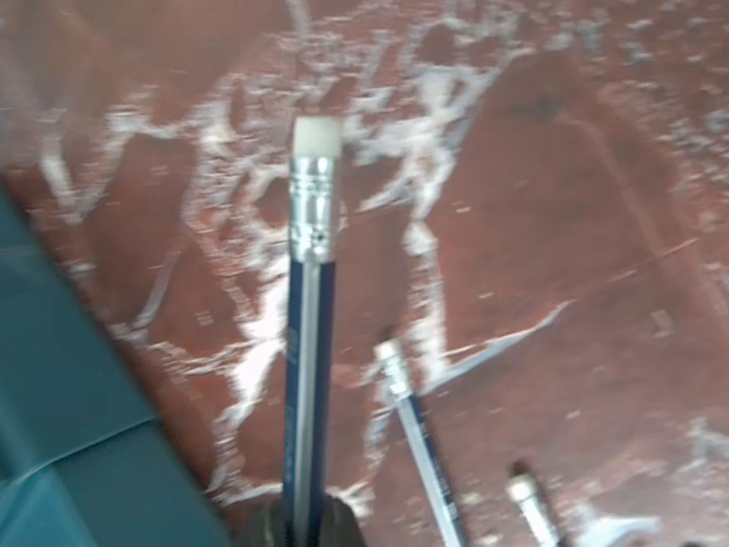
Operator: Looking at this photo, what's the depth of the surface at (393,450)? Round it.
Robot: approximately 0.22 m
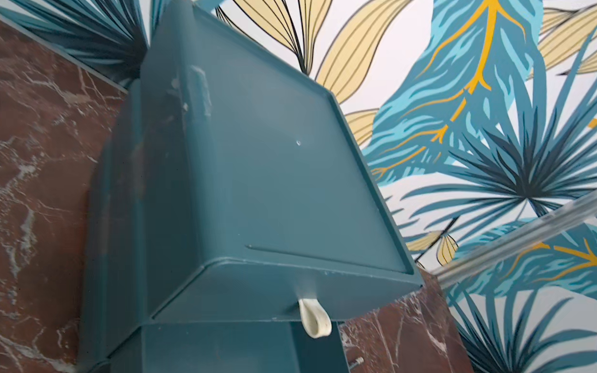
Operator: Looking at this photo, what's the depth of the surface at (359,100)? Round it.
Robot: approximately 0.58 m
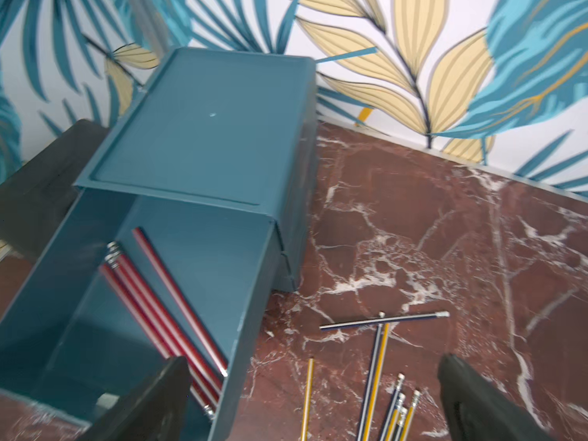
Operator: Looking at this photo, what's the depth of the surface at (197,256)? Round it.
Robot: approximately 0.28 m
